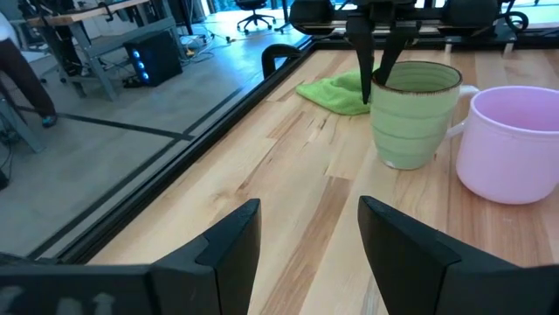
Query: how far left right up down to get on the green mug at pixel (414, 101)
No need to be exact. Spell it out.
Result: Right: twelve centimetres, then up: two centimetres
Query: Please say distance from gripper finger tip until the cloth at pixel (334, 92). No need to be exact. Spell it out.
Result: Forty centimetres
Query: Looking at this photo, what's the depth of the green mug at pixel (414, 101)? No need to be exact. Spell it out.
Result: Twenty-seven centimetres
